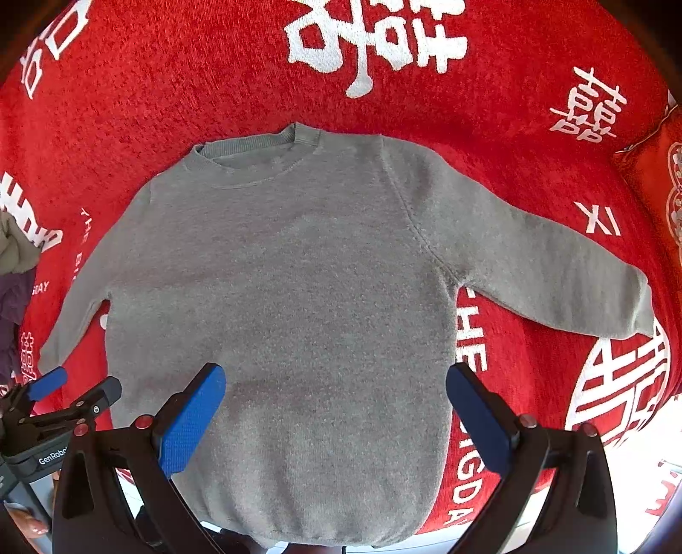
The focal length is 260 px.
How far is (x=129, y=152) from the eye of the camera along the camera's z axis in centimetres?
23.9

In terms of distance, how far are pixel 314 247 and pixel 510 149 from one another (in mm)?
306

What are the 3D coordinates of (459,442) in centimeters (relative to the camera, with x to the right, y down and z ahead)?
(11.3, 14.1, 19.2)

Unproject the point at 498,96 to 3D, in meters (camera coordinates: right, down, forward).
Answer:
(0.186, -0.220, 0.196)

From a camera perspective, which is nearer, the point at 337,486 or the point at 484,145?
the point at 337,486

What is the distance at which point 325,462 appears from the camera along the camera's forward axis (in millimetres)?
190

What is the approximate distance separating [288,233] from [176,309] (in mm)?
143

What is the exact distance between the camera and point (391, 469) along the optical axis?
186 mm

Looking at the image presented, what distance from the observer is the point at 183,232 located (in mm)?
268

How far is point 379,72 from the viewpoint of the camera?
0.633 feet

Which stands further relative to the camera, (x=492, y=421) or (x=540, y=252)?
(x=540, y=252)

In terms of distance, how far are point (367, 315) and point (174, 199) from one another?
283 millimetres

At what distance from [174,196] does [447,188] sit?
1.099 feet

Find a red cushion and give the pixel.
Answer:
[657,179]

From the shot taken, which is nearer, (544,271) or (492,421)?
(492,421)

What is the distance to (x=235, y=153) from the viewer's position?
28.8 cm

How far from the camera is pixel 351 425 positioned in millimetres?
197

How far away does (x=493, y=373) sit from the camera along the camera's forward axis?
0.208 meters
